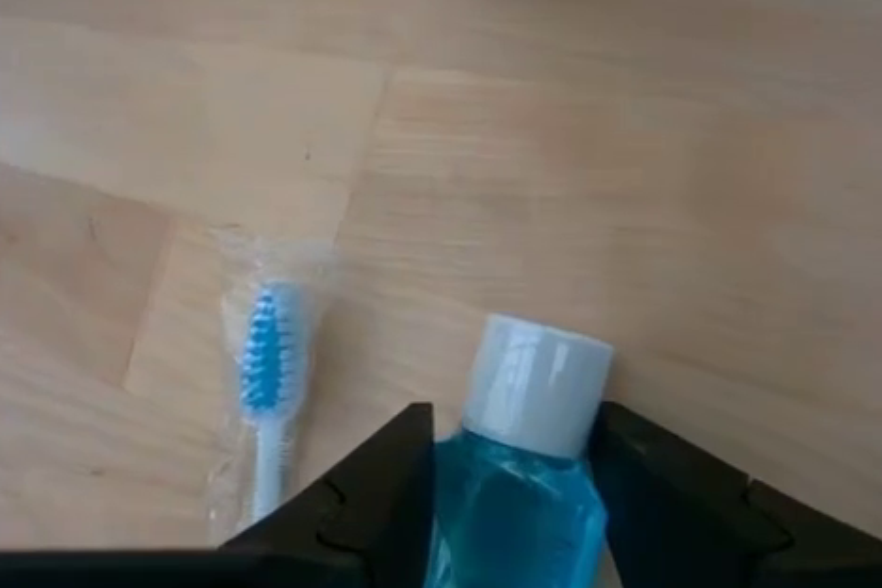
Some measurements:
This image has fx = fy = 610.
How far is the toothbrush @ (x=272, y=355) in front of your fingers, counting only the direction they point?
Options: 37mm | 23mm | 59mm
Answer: 23mm
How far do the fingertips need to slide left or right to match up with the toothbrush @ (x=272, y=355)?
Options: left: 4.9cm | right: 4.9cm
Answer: left: 4.9cm
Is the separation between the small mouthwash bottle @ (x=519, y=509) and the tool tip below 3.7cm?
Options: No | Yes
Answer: Yes
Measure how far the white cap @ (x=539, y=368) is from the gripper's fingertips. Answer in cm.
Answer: 1.6cm.
